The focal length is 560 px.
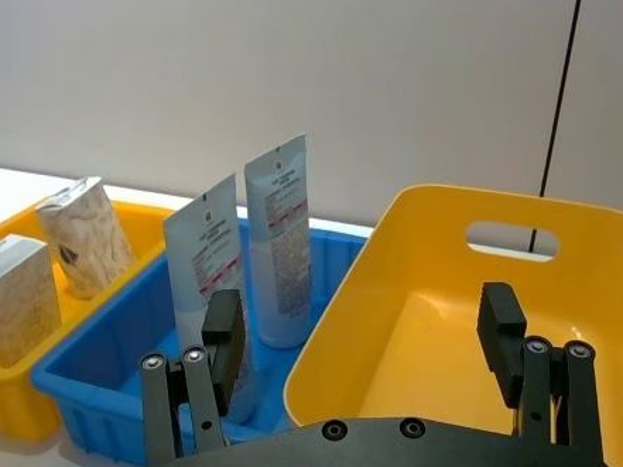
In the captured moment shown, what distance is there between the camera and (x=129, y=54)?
2.248 feet

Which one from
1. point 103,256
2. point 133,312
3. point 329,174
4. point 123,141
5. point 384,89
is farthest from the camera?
point 123,141

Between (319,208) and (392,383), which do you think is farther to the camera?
(319,208)

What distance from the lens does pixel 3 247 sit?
0.415 m

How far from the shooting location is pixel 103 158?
785mm

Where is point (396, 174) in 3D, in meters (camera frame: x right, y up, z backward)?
(0.099, 0.069, -0.642)

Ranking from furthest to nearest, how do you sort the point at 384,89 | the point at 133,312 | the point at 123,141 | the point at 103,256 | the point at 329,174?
the point at 123,141
the point at 329,174
the point at 384,89
the point at 103,256
the point at 133,312

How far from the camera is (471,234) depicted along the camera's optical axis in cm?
62.7

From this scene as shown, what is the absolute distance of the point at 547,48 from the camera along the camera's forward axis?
521mm

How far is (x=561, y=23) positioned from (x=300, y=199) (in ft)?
1.012

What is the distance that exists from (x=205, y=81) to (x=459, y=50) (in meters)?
0.298

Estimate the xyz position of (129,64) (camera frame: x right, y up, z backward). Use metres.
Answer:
(-0.223, 0.208, -0.692)

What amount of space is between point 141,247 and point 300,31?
0.283 metres

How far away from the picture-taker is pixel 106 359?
15.98 inches

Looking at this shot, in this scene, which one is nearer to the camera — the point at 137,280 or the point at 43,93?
the point at 137,280

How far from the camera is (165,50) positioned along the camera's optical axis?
0.664 metres

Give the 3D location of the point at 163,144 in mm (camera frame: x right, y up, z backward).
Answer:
(-193, 116, -738)

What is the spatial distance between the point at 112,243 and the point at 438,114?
13.94 inches

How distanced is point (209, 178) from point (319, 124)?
0.181 m

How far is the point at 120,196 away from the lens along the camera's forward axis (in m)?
0.779

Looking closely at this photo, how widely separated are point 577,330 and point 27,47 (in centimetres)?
72.9

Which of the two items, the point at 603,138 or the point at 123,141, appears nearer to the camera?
the point at 603,138

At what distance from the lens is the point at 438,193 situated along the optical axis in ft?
1.586
